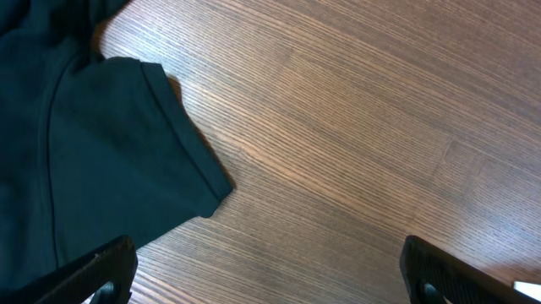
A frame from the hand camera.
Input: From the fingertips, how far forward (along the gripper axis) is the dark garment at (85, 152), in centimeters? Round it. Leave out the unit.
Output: 12
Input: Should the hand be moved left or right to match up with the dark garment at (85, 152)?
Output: left
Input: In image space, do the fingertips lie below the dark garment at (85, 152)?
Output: yes
